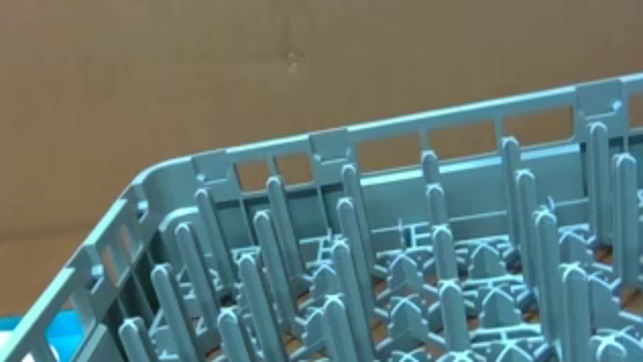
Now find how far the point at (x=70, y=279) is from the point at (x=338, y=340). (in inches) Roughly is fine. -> around 6 in
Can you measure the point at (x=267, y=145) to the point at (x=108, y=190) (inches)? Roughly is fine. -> around 10 in
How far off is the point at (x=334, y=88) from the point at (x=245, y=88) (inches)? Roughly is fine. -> around 3 in
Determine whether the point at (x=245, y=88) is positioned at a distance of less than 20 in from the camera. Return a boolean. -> false
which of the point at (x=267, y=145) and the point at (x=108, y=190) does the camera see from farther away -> the point at (x=108, y=190)
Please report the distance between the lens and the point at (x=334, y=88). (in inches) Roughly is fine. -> around 24 in
